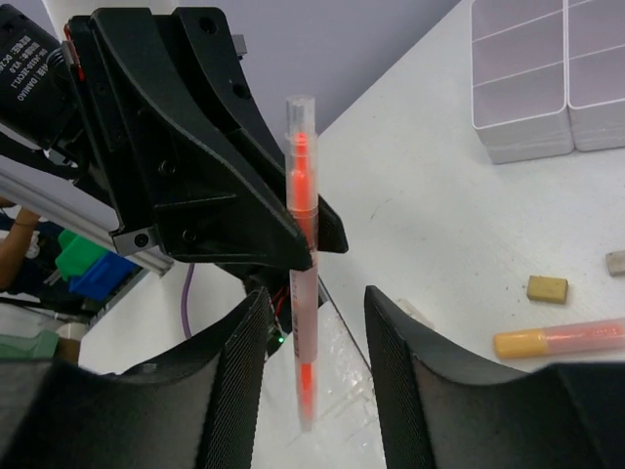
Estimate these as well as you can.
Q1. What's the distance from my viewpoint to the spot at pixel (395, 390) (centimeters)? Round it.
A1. roughly 9 cm

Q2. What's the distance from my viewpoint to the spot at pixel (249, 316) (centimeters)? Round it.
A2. roughly 11 cm

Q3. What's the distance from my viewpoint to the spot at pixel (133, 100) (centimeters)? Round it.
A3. roughly 15 cm

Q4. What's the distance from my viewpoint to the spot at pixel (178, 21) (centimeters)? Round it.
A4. roughly 16 cm

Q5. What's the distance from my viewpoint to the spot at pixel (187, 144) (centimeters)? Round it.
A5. roughly 13 cm

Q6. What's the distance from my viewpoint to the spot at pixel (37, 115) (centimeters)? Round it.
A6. roughly 20 cm

